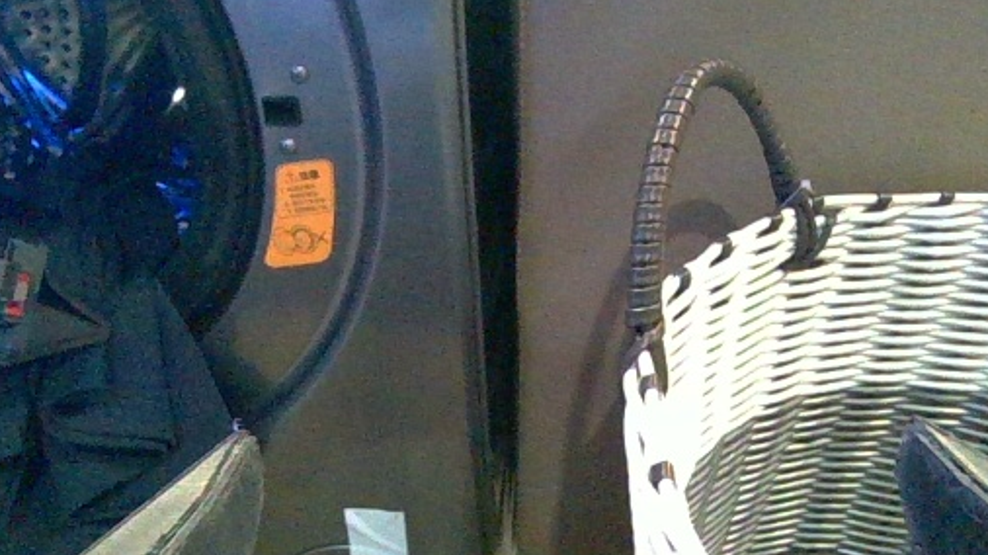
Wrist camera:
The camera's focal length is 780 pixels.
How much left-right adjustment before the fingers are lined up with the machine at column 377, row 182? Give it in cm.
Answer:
Should be 7.0 cm left.
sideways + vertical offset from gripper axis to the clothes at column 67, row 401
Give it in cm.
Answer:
Move the gripper 25.2 cm left and 21.3 cm down.
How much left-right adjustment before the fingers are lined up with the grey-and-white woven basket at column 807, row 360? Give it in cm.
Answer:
Should be 15.6 cm right.
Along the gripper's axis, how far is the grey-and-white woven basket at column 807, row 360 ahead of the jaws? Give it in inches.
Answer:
10.1 in along the approach axis.
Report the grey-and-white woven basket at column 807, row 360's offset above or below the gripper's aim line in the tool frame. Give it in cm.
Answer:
Move 17.8 cm down.
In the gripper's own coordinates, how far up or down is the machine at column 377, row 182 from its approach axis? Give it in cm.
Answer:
Go 9.1 cm down.
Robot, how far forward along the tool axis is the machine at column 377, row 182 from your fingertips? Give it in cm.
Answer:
That'd be 29.3 cm.
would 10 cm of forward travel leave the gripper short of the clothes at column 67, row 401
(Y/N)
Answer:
Y
